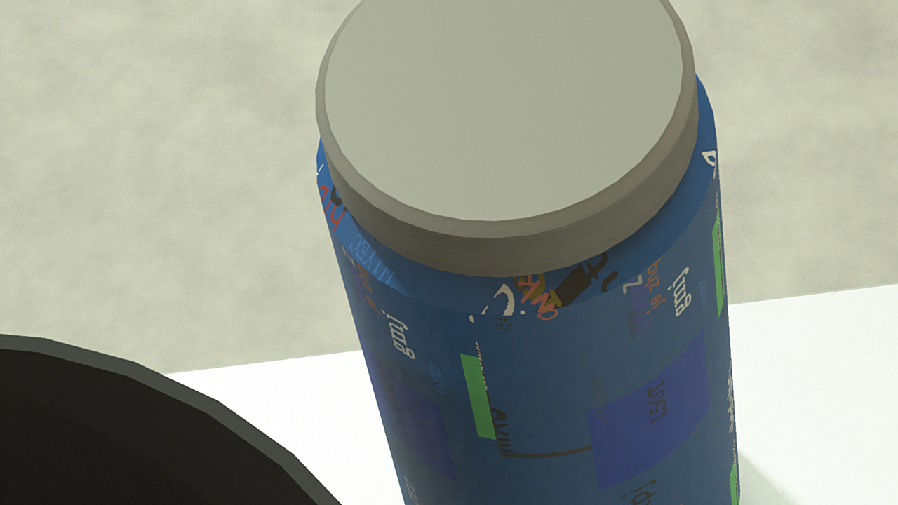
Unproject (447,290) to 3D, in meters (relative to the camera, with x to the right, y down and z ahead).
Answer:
(0.000, 0.006, 0.434)

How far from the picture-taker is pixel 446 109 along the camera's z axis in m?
0.433

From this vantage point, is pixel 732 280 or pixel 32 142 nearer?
pixel 732 280

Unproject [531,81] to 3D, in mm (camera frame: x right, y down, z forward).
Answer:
(14, -28, 435)

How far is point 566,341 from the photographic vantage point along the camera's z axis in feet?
1.445

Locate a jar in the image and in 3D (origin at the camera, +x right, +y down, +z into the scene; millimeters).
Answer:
(532, 249), at (13, -1, 422)

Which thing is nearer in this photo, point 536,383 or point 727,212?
point 536,383

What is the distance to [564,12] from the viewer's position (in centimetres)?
44.2

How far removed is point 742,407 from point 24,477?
160 millimetres

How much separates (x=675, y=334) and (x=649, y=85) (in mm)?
49

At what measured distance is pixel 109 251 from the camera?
1.579m

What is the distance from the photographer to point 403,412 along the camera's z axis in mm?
479

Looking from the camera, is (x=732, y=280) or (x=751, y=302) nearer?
(x=751, y=302)

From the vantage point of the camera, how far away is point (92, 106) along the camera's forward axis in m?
1.646

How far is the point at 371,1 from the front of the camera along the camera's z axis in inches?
17.67

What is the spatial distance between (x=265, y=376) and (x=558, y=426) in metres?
0.135

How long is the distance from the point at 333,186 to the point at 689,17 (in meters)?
1.199

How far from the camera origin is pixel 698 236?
445mm
